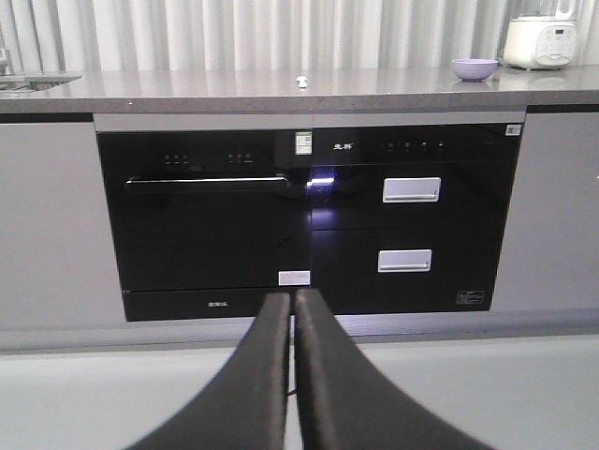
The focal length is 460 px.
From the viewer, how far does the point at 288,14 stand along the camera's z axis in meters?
1.775

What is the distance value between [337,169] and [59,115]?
0.752 metres

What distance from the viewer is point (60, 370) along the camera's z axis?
1.439m

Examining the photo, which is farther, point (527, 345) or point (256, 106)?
point (527, 345)

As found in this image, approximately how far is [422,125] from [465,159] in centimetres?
16.8

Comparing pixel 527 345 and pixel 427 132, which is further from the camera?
pixel 527 345

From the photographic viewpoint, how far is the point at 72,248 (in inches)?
53.73

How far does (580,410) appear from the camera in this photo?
1.273 metres

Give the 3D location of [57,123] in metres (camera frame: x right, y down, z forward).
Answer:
(-0.601, -0.216, 1.222)

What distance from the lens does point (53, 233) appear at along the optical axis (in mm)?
1342

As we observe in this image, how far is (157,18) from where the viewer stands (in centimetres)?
177.4

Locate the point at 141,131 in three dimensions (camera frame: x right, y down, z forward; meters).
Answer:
(-0.390, -0.198, 1.245)

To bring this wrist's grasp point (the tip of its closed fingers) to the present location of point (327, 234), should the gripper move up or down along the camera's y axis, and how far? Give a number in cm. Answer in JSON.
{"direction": "down", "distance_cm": 5.7}

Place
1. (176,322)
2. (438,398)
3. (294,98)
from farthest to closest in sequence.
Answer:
(176,322), (438,398), (294,98)

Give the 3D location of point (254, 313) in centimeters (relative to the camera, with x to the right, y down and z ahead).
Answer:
(-10.9, 34.5, 149.3)

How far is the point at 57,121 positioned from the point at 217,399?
1.317 meters

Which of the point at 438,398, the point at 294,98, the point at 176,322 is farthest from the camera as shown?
the point at 176,322

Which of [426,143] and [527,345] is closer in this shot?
[426,143]

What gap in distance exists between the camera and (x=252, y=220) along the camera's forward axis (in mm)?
1360

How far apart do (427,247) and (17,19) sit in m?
1.654

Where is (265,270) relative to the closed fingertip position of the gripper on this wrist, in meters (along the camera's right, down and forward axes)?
(-0.070, 0.168, 1.309)

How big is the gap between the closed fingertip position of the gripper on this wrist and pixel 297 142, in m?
1.178

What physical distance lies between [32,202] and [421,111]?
3.604ft

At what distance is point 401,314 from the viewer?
152.1 cm

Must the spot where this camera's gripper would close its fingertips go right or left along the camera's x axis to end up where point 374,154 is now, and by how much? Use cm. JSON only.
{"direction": "right", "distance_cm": 24.3}

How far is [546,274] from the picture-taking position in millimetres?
1478

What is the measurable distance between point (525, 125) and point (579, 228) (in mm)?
391
